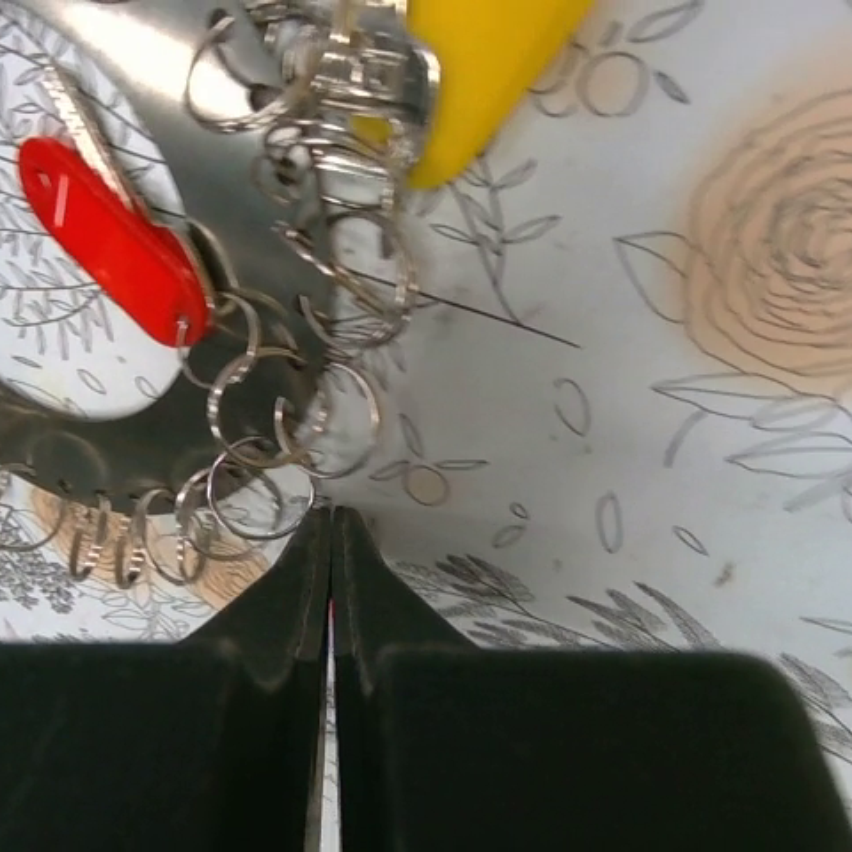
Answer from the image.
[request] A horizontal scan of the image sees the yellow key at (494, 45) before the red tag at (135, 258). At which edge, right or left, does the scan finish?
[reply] left
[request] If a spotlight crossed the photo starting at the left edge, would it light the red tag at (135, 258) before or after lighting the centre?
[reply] before
